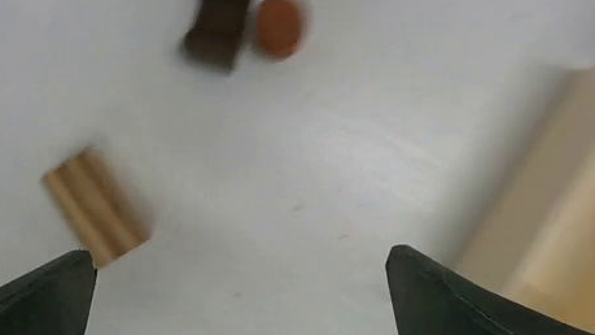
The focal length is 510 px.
For the pale cream open-topped box @ x=571, y=240 to get to the dark notched block @ x=213, y=39, it must be dragged across the image to the left.
Along the image's vertical axis, the pale cream open-topped box @ x=571, y=240 is displaced from the dark notched block @ x=213, y=39 in this direction: down.
